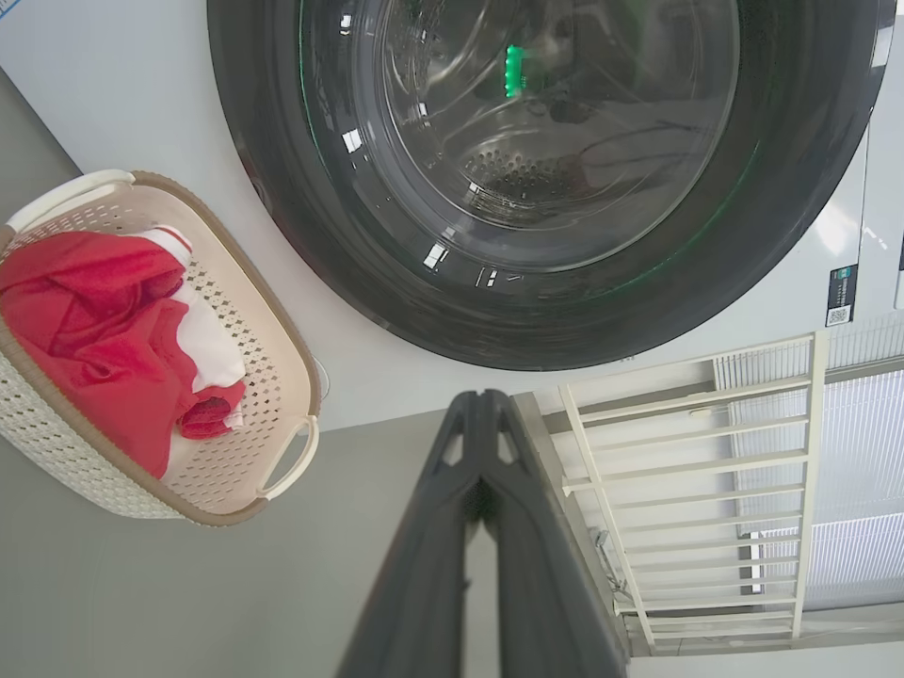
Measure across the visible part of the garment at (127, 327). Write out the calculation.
Actual size ≈ 23.6 cm
Edges: (63, 233), (203, 437)
Size in pixels = sqrt((203 - 63)^2 + (437 - 233)^2) = 247 px
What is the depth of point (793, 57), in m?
0.308
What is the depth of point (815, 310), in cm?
44.6
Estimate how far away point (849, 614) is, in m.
2.091
